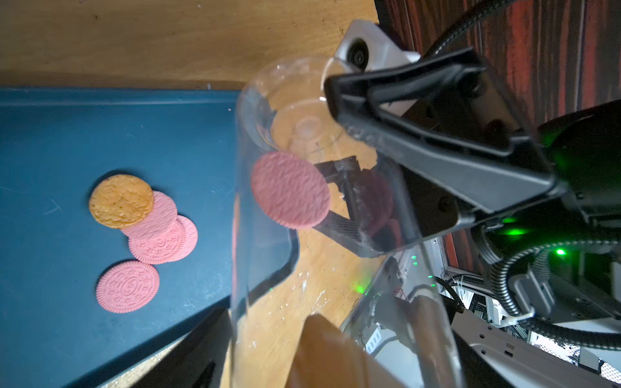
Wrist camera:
- Is the camera more than 3.6 centimeters away from the spot at column 412, row 348?
a: No
b: Yes
- b
- Say whether the spot at column 494, row 43 sits closer to the lens than the spot at column 215, row 360 does.
a: Yes
b: No
- b
- Please report the distance between the lens and the spot at column 126, row 342.
a: 20 centimeters
b: 5 centimeters
c: 10 centimeters
d: 2 centimeters
- a
- Work out how far the spot at column 75, row 282 is from the camera's viewpoint.
a: 5 centimeters
b: 3 centimeters
c: 18 centimeters
d: 10 centimeters
- c
- Give me the depth of the spot at column 154, row 98.
a: 33 centimeters
b: 12 centimeters
c: 7 centimeters
d: 20 centimeters
- d
- I'm wondering how far the spot at column 126, row 342 is from the spot at column 412, row 348.
a: 47 centimeters
b: 25 centimeters
- b
- Say the depth of the spot at column 169, row 357.
a: 4 centimeters
b: 7 centimeters
- b
